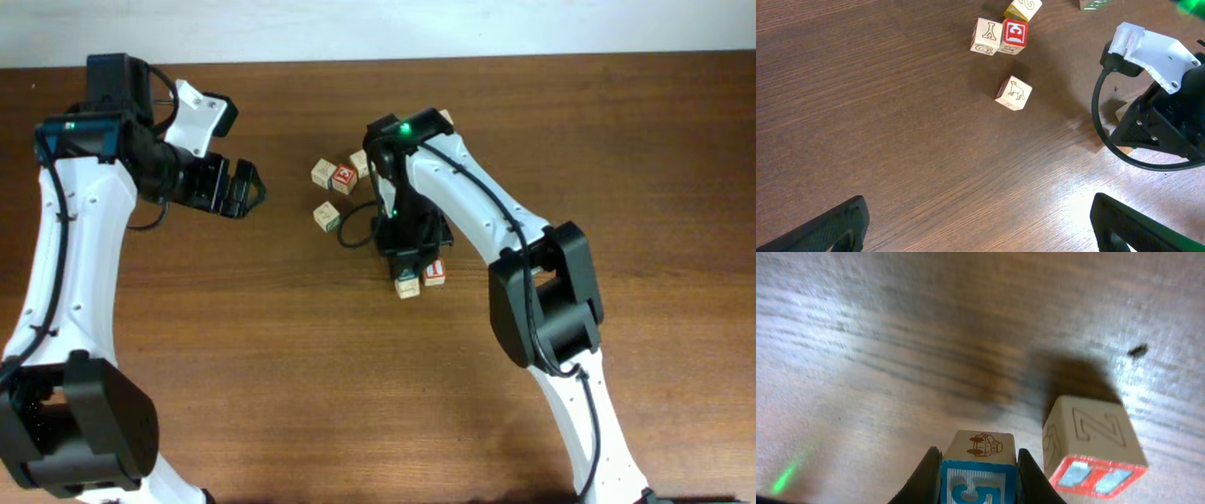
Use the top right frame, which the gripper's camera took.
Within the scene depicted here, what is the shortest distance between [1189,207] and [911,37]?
0.492 m

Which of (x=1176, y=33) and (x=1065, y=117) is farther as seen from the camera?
(x=1176, y=33)

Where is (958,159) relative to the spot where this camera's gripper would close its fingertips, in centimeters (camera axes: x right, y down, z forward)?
(-2.6, 0.7, 18.7)

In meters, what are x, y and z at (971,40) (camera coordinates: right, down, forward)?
(-0.012, -0.110, 0.288)

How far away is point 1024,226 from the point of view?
30.0 centimetres

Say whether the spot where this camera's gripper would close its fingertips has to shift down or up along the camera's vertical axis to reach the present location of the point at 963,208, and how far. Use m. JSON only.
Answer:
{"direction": "down", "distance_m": 0.068}

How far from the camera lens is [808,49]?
9.76 inches

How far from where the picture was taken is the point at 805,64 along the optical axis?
9.72 inches

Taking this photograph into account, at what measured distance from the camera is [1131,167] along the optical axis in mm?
341

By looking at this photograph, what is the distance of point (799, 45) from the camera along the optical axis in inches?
9.69

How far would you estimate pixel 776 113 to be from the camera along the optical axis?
0.240 m

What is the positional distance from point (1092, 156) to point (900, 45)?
29.6 centimetres

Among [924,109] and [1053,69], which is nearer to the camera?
[924,109]

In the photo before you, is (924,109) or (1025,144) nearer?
(924,109)

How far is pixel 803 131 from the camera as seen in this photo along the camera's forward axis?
245 mm

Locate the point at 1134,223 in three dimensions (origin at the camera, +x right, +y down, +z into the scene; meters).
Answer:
(0.047, 0.030, 0.069)

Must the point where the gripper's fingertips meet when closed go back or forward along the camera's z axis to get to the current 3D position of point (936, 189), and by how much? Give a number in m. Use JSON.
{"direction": "forward", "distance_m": 0.180}

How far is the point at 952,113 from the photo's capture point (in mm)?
282

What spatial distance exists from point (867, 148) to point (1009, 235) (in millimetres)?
208

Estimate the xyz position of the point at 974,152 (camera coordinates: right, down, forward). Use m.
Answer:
(-0.008, 0.033, 0.287)

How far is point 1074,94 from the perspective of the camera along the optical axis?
1.053 ft

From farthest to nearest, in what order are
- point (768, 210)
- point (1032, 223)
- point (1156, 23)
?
point (1156, 23)
point (1032, 223)
point (768, 210)

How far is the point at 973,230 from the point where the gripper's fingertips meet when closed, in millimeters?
213

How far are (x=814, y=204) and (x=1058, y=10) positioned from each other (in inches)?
15.32

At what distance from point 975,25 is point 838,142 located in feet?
0.679

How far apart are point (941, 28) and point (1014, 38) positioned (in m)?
0.092

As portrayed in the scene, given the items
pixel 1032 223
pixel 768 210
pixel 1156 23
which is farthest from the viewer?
pixel 1156 23
